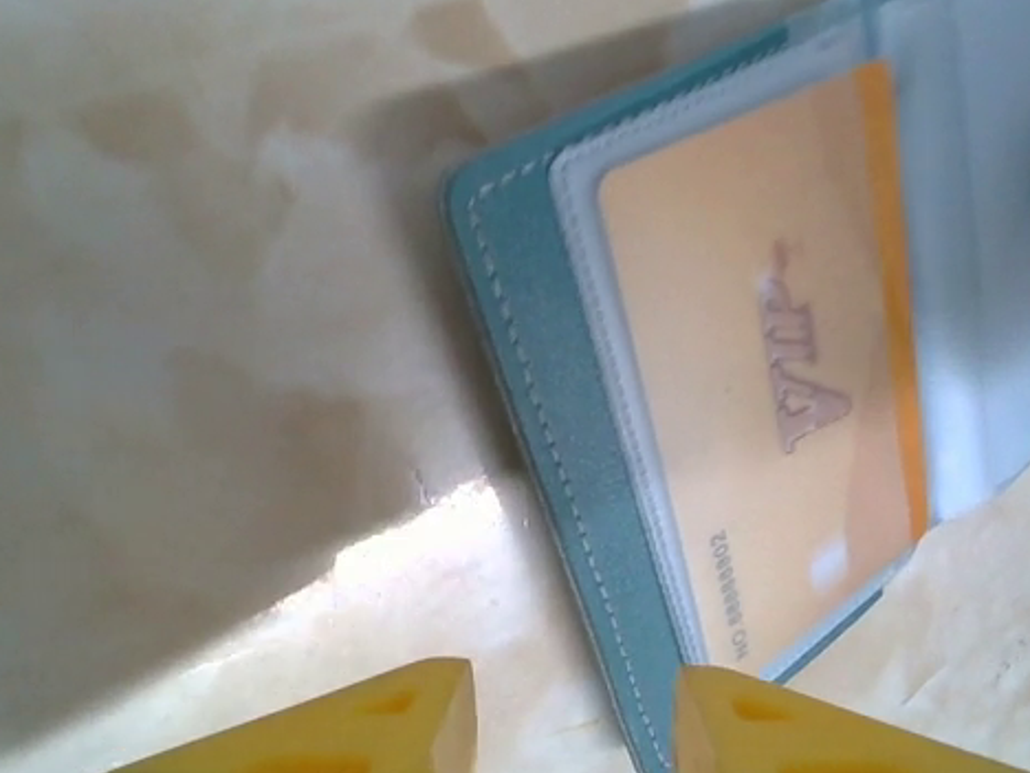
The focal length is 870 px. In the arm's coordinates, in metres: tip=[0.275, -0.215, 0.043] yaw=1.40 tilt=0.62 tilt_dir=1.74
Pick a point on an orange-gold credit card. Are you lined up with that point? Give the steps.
Orange-gold credit card: at (760, 382)
Going straight down, the gripper lands at: (451, 593)
Offset right in the picture ≈ 0.044 m
Offset up in the picture ≈ 0.026 m
Picture right, in the arm's axes = (cos(yaw), sin(yaw)) = (cos(1.40), sin(1.40)) = (0.170, 0.985)
Picture up, in the arm's axes = (-sin(yaw), cos(yaw)) = (-0.985, 0.170)
Move = offset right * picture right + offset up * picture up = 0.044 * (0.170, 0.985) + 0.026 * (-0.985, 0.170) = (-0.018, 0.048) m
Target = tip + move = (0.275, -0.215) + (-0.018, 0.048) = (0.257, -0.167) m
Length of the move = sqrt((-0.018)^2 + 0.048^2) = 0.051 m
Lined up (within 0.02 m)? 0.051 >= 0.02, so no
